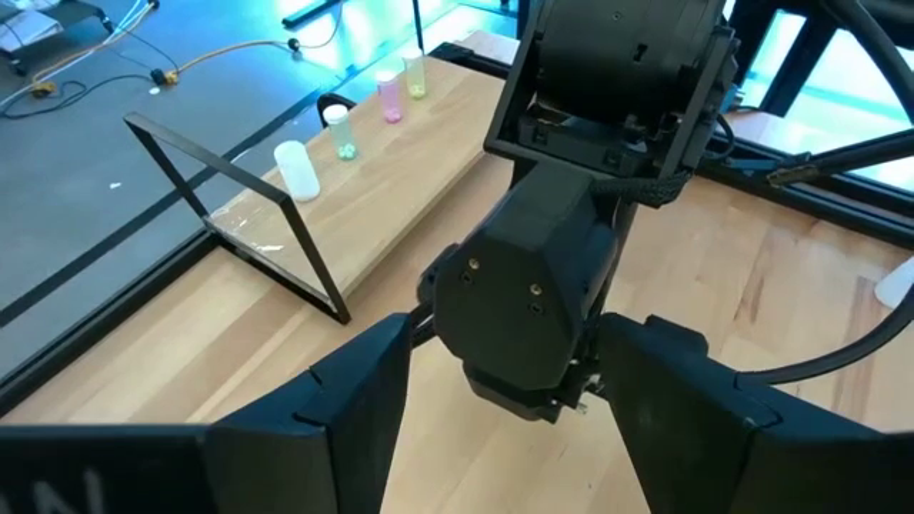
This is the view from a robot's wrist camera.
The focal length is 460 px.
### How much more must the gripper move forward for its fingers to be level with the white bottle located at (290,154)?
39.0 centimeters.

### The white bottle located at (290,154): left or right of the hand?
Left.

